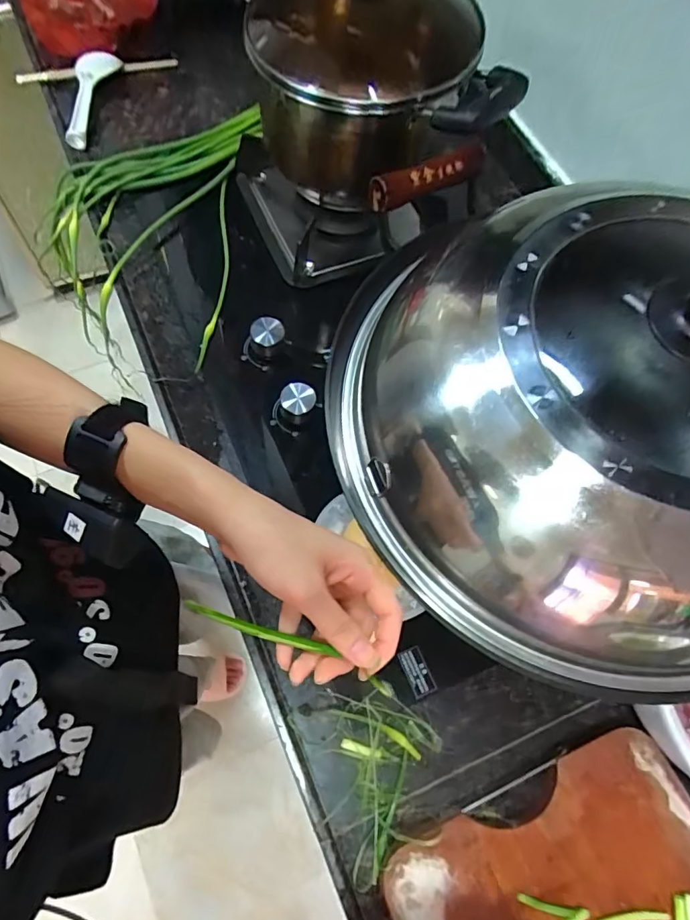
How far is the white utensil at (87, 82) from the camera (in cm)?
66.6
